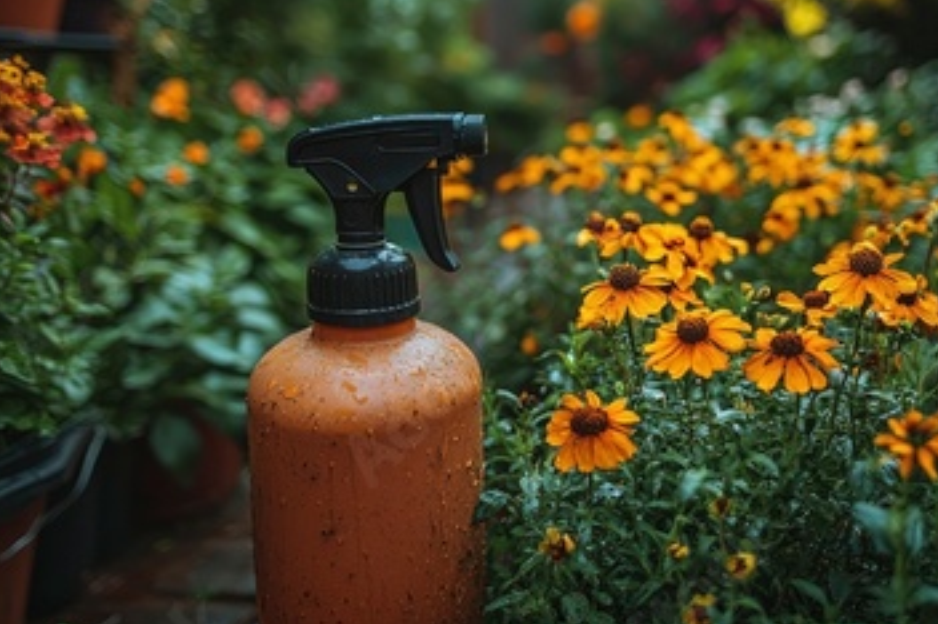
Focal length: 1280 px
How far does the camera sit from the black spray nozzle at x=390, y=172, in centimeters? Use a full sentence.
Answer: In this image, the depth of the black spray nozzle at x=390, y=172 is roughly 66.2 cm.
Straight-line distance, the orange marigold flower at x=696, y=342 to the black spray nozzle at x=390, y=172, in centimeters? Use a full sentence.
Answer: The vector from the orange marigold flower at x=696, y=342 to the black spray nozzle at x=390, y=172 has a length of 18.1 cm.
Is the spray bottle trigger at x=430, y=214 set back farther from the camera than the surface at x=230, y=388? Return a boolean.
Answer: false
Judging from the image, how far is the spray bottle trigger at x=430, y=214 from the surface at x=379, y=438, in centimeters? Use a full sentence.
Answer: The real-world distance between the spray bottle trigger at x=430, y=214 and the surface at x=379, y=438 is approximately 12.4 cm.
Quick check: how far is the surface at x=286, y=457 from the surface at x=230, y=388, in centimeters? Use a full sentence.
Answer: distance from the surface at x=286, y=457 to the surface at x=230, y=388 is roughly 35.9 cm
